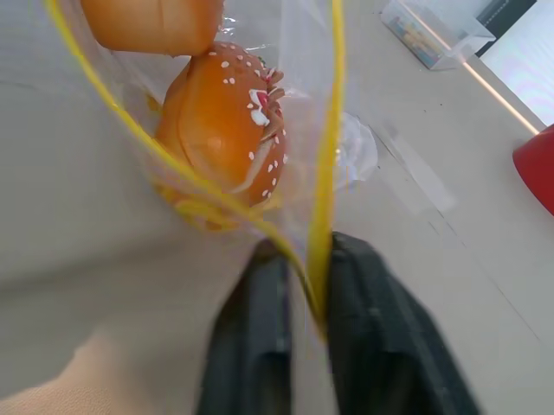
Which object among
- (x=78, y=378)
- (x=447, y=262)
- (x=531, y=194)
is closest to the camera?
(x=78, y=378)

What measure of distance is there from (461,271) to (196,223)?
0.146 m

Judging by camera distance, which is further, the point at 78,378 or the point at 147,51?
the point at 147,51

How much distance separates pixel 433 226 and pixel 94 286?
0.172 m

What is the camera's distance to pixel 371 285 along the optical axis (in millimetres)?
69

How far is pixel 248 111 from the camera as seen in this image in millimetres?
117

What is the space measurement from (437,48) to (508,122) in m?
0.126

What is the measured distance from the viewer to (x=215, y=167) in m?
0.109

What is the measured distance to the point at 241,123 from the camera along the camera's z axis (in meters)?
0.114

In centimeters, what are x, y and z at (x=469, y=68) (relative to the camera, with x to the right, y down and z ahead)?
(25.6, -17.9, 43.9)

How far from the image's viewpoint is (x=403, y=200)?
0.193 metres

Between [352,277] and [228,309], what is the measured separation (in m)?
0.027

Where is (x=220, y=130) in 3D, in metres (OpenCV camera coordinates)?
(-0.017, -0.024, 0.109)

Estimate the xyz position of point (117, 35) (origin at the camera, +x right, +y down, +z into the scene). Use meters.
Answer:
(-0.048, -0.053, 0.105)

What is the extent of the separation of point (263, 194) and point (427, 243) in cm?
10.7

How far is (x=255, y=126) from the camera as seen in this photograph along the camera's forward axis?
4.72 inches

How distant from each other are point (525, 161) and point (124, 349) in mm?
361

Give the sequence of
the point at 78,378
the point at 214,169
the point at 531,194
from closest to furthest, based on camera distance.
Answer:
the point at 78,378
the point at 214,169
the point at 531,194

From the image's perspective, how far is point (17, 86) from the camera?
119mm

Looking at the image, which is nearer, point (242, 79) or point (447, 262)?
point (242, 79)

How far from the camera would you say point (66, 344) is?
3.34 inches

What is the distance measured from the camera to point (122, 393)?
0.275ft
